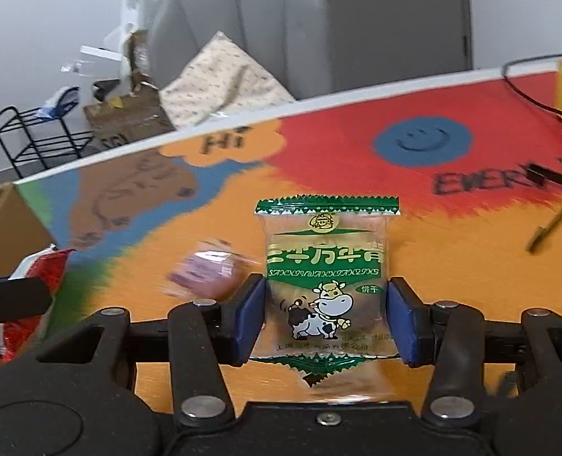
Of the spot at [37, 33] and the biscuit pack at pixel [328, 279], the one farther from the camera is the spot at [37, 33].
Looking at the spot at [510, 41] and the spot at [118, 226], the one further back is the spot at [510, 41].
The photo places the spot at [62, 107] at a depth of 174.1 centimeters.
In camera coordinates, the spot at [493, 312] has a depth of 23.3 centimeters.
